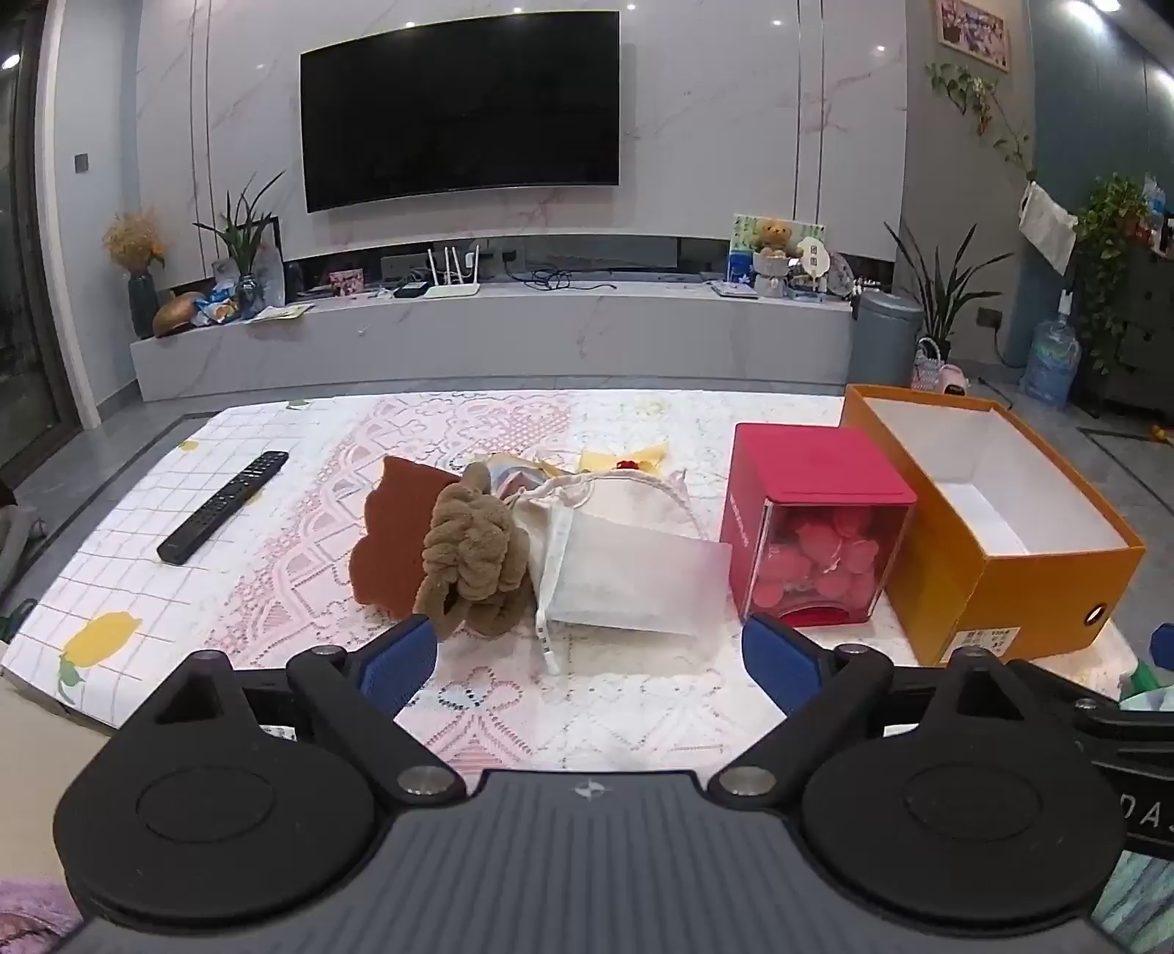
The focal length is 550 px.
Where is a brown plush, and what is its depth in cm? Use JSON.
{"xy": [474, 555], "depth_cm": 31.6}
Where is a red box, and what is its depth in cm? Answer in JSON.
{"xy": [815, 525], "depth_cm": 35.1}
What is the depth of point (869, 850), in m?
0.05
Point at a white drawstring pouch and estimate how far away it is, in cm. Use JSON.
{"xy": [624, 573], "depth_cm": 36.8}
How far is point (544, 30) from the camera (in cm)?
135.6
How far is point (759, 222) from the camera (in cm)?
178.0
